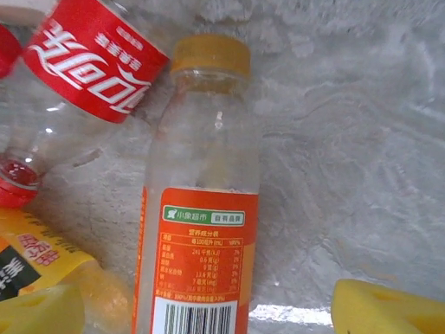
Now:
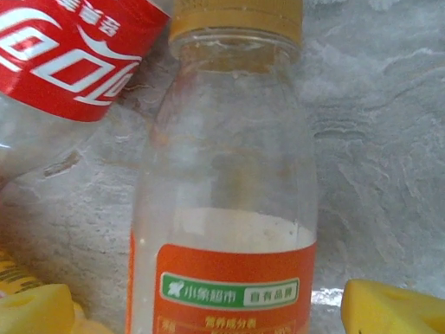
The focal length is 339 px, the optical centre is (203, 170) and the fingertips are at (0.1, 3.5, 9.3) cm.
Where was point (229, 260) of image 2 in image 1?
[203, 195]
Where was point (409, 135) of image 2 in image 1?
[321, 135]
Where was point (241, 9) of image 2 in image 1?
[213, 58]
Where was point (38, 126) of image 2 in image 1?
[85, 124]
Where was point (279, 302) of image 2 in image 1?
[232, 223]
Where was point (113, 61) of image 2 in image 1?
[135, 85]
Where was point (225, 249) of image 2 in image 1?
[201, 190]
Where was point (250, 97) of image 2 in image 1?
[218, 107]
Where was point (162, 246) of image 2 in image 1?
[165, 189]
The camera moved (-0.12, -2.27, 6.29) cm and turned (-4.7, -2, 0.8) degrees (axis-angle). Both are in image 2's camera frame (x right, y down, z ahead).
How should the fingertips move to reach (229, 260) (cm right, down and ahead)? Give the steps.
Same point in image 1: (203, 195)
Lens distortion: small
Without the rotation = (203, 195) rotated by (4.7, 2, -0.8) degrees = (215, 167)
Parallax in y = 167 - 260 = -93 px
Pixels from centre = 167 - 170 = -3 px
Depth = (focal length · move down - pixels from centre · move ahead) / parallax = (339 · (-2.27) - (-3) · 6.29) / (-93) = (-769.53 - (-18.87)) / (-93) = -750.66 / (-93) = 8.1 cm
Right of the camera = (x - centre x) · depth / focal length = (229 - 203) · 8.1 / 339 = 0.6 cm
Down from the camera = (y - centre y) · depth / focal length = (260 - 170) · 8.1 / 339 = 2.2 cm
From the fingertips = (right, down, depth) - fingertips = (0.6, 2.2, 8.1) - (0.1, 3.5, 9.3) = (0.5, -1.3, -1.2) cm
Between the fingers? maybe
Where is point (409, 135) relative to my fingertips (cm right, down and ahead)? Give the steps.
Same point in image 1: (321, 135)
Lens distortion: small
Without the rotation = (321, 135) rotated by (4.7, 2, -0.8) degrees = (335, 104)
Parallax in x = 335 - 409 = -74 px
Pixels from centre = 335 - 203 = 132 px
Depth = (focal length · move right - pixels from centre · move ahead) / parallax = (339 · (-0.12) - 132 · 6.29) / (-74) = (-40.68 - 830.28) / (-74) = -870.96 / (-74) = 11.8 cm
Right of the camera = (x - centre x) · depth / focal length = (409 - 203) · 11.8 / 339 = 7.2 cm
Down from the camera = (y - centre y) · depth / focal length = (135 - 170) · 11.8 / 339 = -1.2 cm
From the fingertips = (right, down, depth) - fingertips = (7.2, -1.2, 11.8) - (0.1, 3.5, 9.3) = (7.1, -4.7, 2.5) cm
Between the fingers? no
